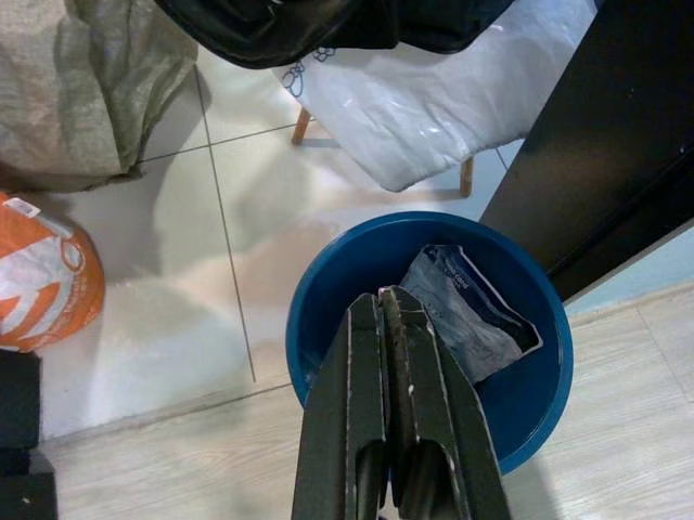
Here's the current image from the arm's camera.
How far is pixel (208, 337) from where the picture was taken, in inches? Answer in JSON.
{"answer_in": 30.3}

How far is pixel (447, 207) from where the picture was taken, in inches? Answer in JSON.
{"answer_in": 33.4}

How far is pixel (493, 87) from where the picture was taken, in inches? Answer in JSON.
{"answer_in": 20.8}

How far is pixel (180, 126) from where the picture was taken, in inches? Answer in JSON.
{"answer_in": 37.2}

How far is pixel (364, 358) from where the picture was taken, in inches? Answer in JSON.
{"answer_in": 3.0}

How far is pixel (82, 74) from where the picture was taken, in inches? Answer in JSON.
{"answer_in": 24.5}

